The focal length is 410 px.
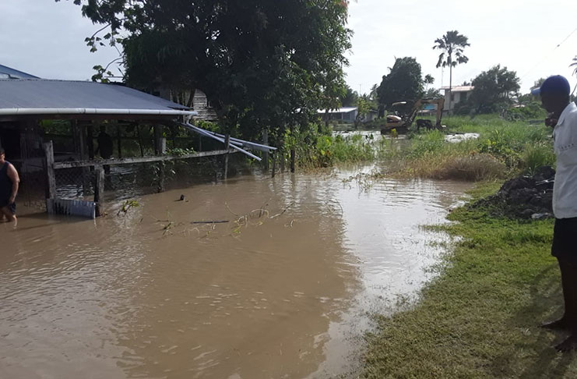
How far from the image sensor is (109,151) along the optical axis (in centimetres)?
1277

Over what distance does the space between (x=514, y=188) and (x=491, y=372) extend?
638 centimetres

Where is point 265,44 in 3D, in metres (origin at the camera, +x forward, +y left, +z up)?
(13.95, 0.76, 4.85)

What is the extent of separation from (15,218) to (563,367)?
29.2 feet

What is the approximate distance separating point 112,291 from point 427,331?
354cm

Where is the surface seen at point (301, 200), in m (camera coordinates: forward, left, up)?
(10.02, -0.32, -0.25)

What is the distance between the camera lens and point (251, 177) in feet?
45.6

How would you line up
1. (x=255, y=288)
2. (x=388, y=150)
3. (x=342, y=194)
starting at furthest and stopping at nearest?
(x=388, y=150) → (x=342, y=194) → (x=255, y=288)

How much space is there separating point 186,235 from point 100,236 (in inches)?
58.6

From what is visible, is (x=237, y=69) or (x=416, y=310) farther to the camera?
(x=237, y=69)

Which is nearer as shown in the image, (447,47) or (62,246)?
(62,246)

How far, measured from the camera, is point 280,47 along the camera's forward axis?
13.0 metres

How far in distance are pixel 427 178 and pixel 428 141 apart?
160 inches

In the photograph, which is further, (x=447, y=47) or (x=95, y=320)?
(x=447, y=47)

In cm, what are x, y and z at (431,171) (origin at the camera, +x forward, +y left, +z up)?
(1285, -444, 54)

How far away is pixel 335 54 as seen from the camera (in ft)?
48.6

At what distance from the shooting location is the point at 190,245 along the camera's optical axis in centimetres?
654

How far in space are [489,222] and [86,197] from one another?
30.0 feet

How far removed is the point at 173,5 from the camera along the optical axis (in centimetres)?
1295

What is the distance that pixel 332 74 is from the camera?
49.4 feet

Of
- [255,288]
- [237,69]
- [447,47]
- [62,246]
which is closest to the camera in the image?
[255,288]

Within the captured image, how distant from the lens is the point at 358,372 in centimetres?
313

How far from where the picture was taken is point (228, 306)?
14.6ft
